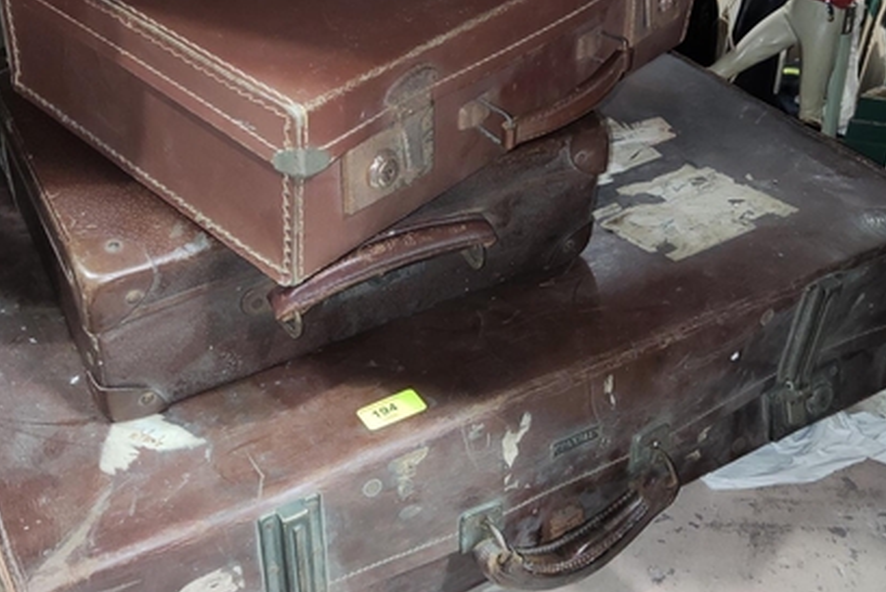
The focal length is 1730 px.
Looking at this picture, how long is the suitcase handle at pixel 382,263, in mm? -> 137
